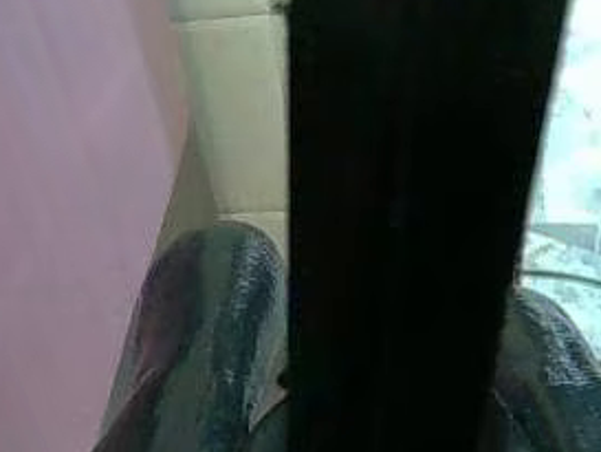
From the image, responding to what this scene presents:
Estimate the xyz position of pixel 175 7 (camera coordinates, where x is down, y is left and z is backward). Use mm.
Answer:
(-227, 132, -959)

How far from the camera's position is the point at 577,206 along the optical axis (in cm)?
143.8

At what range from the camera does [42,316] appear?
51.0 cm

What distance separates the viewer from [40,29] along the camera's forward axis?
0.549m

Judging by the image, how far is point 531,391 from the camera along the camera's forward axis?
2.75 inches

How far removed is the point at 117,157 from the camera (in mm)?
658

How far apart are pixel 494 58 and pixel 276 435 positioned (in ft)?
0.098

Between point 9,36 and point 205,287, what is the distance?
464 mm

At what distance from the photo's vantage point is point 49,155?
0.543 m

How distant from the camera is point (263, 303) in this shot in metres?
0.085

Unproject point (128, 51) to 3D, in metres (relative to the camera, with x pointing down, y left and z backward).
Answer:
(-0.134, 0.134, -0.709)

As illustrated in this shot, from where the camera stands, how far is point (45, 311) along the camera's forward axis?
514 mm

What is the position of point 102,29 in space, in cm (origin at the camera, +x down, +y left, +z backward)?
(-13.9, 14.2, -65.2)

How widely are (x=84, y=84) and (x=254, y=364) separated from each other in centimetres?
56.5

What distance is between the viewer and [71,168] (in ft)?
1.870
